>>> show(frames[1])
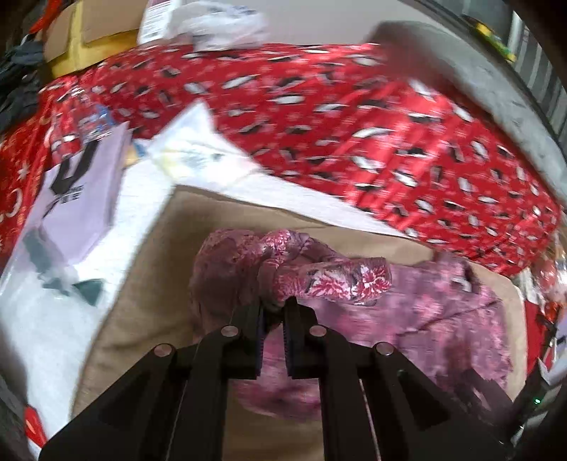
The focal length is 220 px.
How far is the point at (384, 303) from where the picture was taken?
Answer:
23.8 cm
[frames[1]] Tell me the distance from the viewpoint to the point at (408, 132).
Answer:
27.2 cm
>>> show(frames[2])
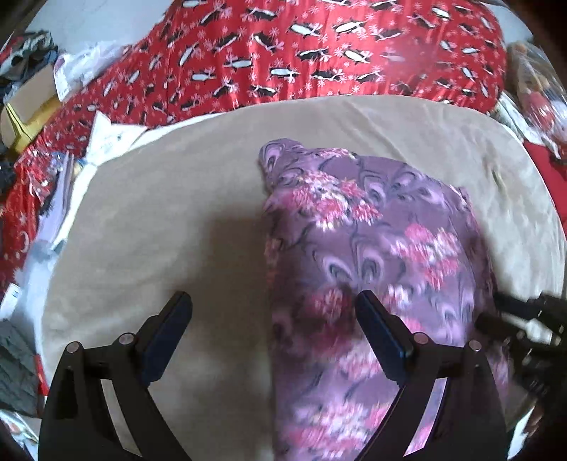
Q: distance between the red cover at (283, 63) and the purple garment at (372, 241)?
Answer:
37.2 cm
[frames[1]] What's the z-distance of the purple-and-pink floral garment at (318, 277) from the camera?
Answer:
10.6 cm
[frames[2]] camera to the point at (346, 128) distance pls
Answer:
25.1 cm
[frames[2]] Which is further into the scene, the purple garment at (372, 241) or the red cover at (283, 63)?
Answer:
the red cover
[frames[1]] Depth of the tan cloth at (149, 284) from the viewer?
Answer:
22.4 cm
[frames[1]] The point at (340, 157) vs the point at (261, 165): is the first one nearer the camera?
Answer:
yes
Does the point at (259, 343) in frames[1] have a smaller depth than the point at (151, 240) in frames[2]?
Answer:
yes
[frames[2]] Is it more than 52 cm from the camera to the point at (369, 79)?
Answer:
no
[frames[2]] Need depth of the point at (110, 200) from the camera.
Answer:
26.9 cm
